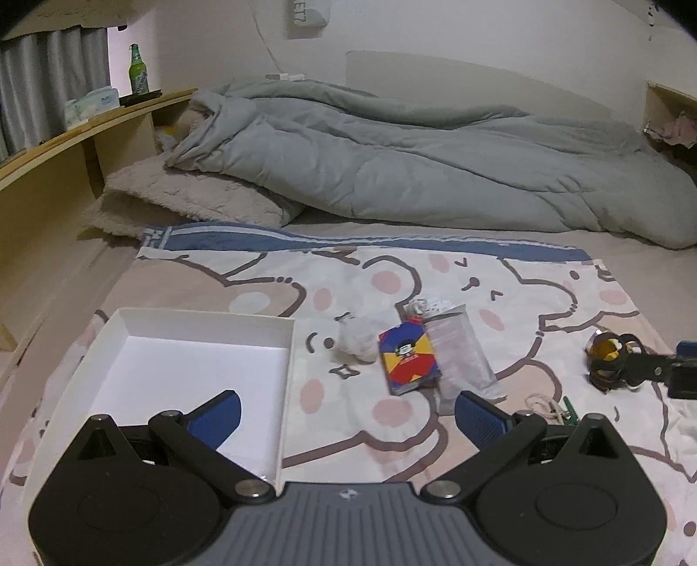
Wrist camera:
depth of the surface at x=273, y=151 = 0.596 m
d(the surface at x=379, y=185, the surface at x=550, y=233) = 0.461 m
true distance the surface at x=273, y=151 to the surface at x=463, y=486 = 0.681 m
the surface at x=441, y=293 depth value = 0.501 m
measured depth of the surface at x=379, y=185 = 0.667 m
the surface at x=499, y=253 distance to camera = 0.565 m
